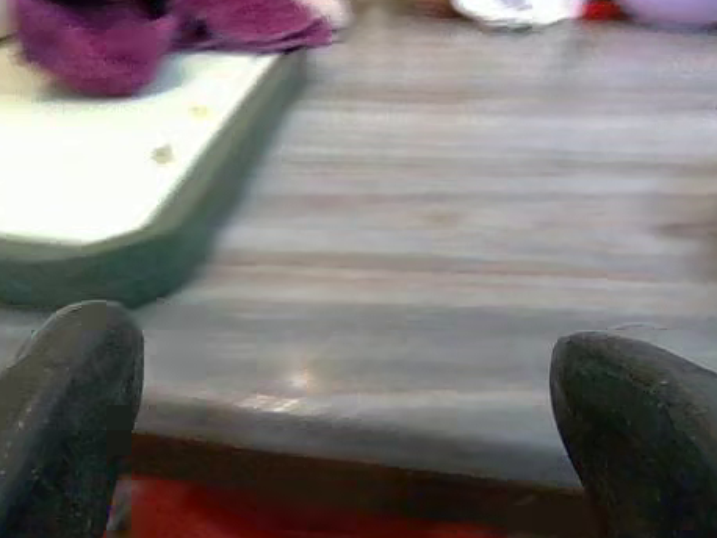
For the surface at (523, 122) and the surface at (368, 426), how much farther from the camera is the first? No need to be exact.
8 inches
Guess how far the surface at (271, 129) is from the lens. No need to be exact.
12 inches
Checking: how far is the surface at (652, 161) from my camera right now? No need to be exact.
12 inches
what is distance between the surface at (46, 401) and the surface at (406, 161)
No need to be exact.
10 inches
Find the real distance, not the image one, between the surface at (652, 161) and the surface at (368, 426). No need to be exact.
9 inches
